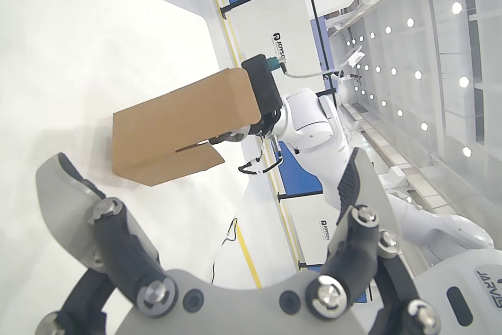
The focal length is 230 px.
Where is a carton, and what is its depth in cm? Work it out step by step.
Pixel: (180, 119)
Endpoints: (111, 160), (256, 103)
Span in pixels = √((256 - 111)² + (160 - 103)²) = 156 px
Real span ≈ 18.8 cm
Distance from the camera = focal length × real span / span in pixels = 230 × 18.8 / 156 = 27.7 cm
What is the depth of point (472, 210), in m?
4.535
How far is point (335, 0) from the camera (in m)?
4.676
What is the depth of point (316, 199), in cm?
340.0
